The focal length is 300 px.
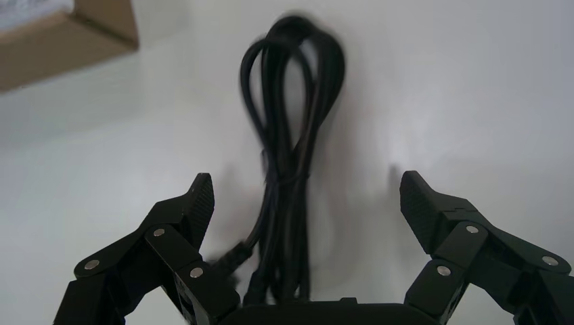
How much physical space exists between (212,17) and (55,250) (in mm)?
524

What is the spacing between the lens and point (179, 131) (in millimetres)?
493

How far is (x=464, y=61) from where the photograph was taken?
16.03 inches

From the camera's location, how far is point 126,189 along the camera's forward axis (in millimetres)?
519

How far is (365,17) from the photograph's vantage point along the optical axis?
1.381ft

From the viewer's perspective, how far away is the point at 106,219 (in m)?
0.531

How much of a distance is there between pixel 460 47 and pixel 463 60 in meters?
0.018

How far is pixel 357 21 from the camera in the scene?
0.423 m

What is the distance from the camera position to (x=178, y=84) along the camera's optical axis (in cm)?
48.8

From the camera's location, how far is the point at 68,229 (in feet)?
1.801

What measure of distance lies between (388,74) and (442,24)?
9.7 centimetres

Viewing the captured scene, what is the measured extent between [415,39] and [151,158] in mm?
455

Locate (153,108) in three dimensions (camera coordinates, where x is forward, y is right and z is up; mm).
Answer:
(499, -229, 98)

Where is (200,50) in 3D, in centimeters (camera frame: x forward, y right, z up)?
(47.7, -14.2, 18.8)

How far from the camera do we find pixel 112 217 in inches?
20.81

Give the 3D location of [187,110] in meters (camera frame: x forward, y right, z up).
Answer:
(0.489, -0.167, 0.092)

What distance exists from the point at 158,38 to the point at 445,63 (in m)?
0.449
